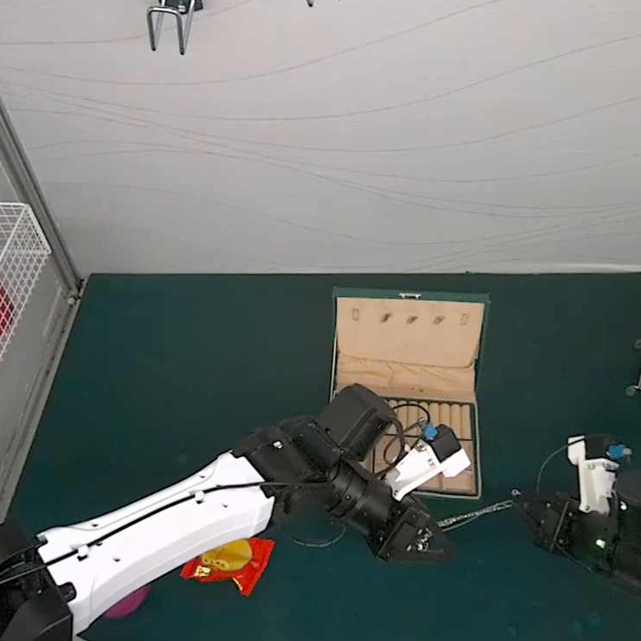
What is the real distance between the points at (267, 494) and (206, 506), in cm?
5.4
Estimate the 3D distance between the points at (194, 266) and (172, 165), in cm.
23.1
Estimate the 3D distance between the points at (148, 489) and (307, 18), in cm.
69.4
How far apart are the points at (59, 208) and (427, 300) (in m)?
0.694
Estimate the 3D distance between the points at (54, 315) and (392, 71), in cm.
77.5
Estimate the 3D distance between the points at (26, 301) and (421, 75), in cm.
63.5
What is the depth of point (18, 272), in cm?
74.9
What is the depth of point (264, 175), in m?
1.088
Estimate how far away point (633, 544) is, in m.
0.642
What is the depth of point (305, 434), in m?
0.625
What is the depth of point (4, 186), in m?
1.052
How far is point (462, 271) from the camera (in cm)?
126.9
